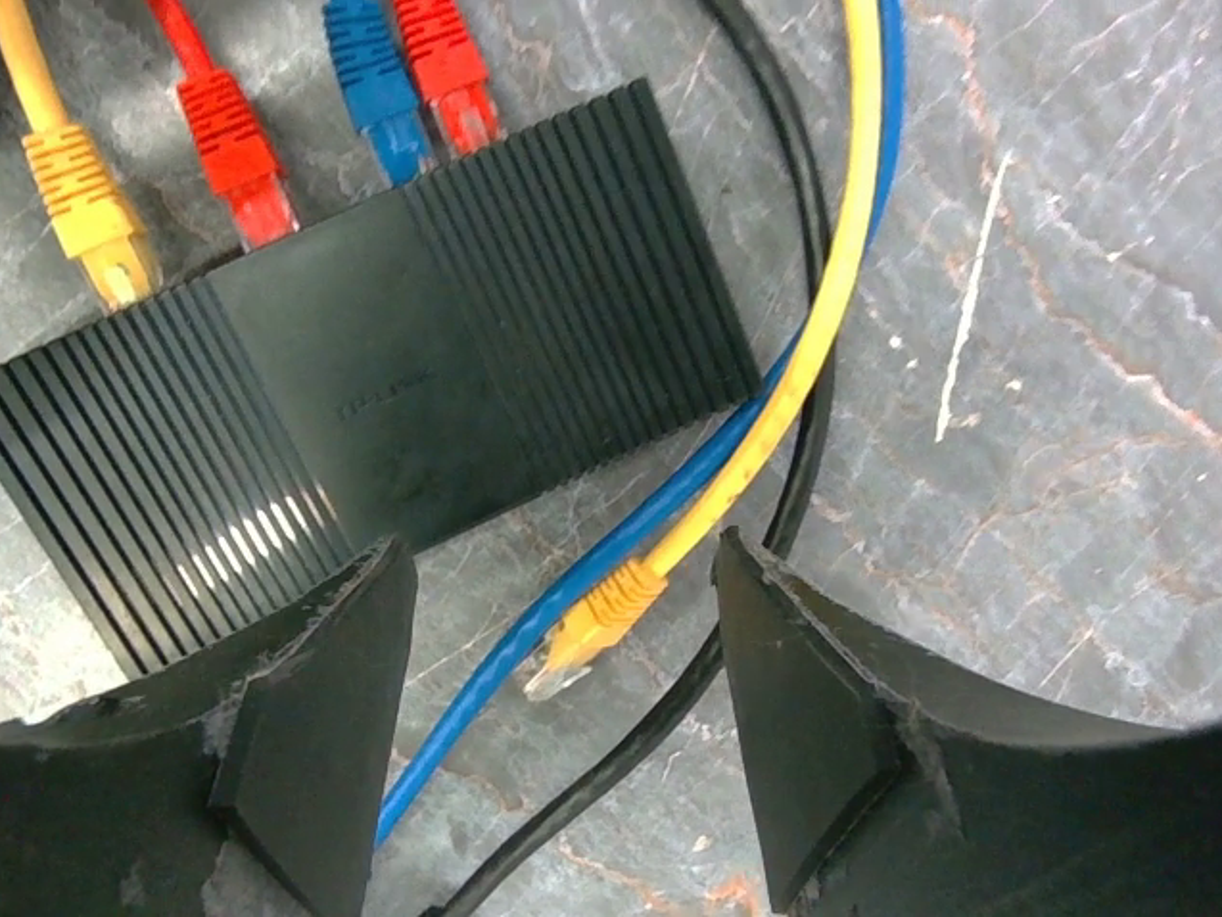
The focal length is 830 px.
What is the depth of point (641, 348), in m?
0.17
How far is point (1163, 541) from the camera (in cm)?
22.2
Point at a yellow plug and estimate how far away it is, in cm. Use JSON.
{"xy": [100, 227], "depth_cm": 15.3}
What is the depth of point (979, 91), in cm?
19.0
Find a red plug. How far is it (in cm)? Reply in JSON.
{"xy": [444, 54], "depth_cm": 15.7}
